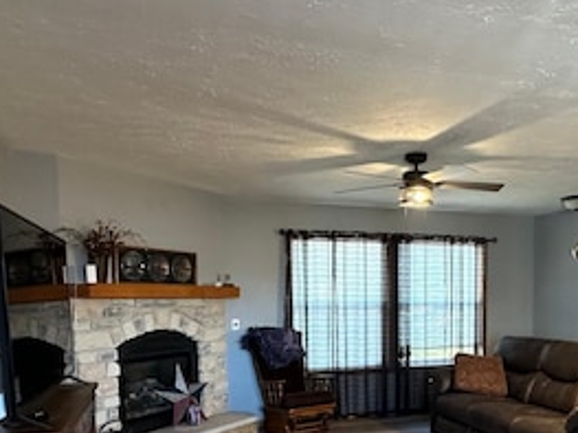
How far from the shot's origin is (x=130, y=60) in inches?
108

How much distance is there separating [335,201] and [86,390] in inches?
128

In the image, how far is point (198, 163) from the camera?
15.1 feet

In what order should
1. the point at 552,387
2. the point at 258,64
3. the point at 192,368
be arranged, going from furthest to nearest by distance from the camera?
the point at 192,368 → the point at 552,387 → the point at 258,64

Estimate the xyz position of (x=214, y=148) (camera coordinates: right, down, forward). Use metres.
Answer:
(-0.46, -0.40, 4.14)

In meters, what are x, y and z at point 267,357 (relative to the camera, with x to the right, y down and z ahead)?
(-0.20, 1.44, 5.72)

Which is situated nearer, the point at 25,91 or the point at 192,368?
the point at 25,91

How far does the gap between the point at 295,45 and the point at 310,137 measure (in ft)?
4.23

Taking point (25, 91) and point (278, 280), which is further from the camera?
point (278, 280)

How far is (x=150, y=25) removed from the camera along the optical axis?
2.41 meters

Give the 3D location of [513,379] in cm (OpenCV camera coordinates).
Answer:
(211, 153, 508)

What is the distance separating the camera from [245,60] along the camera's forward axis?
2685 mm

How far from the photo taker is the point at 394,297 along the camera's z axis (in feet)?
21.1

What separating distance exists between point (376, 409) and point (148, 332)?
8.97ft

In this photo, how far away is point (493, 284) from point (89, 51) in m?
5.43

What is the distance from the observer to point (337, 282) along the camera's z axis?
20.7ft

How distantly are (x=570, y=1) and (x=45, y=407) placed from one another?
2950mm

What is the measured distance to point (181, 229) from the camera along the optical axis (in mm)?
5436

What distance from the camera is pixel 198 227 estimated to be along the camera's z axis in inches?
221

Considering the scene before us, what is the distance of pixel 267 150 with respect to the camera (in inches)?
162

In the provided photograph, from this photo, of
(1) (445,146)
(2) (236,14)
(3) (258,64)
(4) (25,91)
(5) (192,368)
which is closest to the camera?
(2) (236,14)

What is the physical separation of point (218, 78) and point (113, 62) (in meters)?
0.44

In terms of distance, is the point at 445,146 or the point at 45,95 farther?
the point at 445,146
